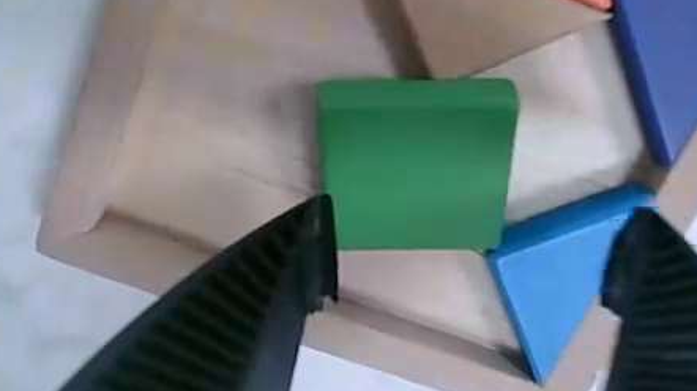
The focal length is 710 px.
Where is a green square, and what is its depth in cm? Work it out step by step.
Location: (413, 150)
Endpoints: (322, 164), (510, 164)
Size in pixels = 510 - 322 = 188 px
True size ~ 3.6 cm
Depth = focal length * true size / size in pixels = 710 * 3.6 / 188 = 13.6 cm
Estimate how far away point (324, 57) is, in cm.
14.2
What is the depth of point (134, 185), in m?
0.149
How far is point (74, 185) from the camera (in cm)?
14.7
